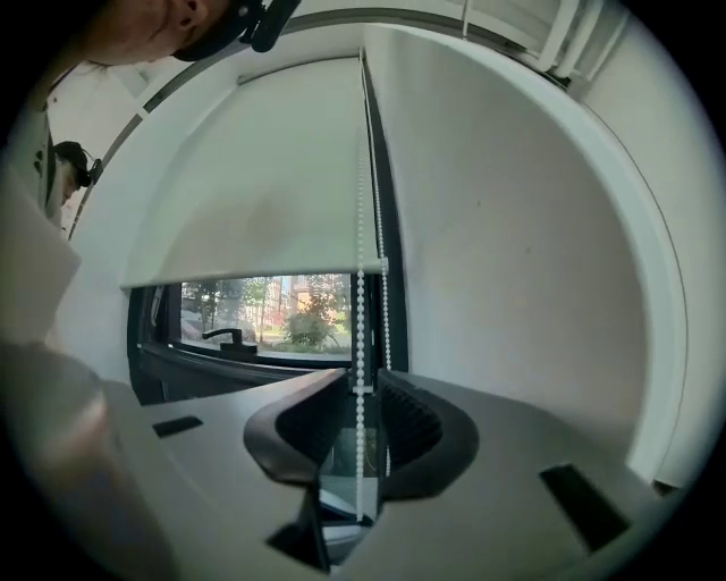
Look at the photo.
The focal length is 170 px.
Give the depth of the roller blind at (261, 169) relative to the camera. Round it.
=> 27 cm
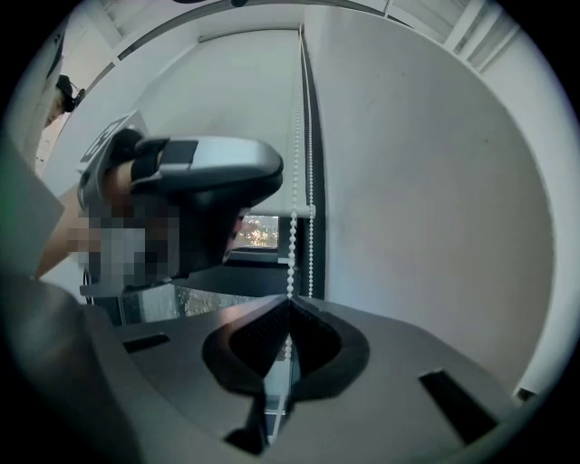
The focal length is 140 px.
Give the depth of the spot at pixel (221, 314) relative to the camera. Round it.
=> 7 cm
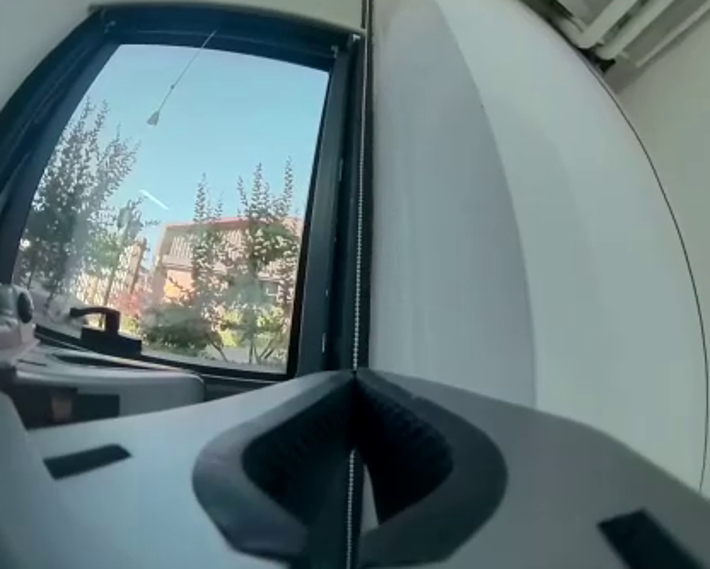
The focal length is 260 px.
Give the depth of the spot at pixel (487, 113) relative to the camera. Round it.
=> 14 cm
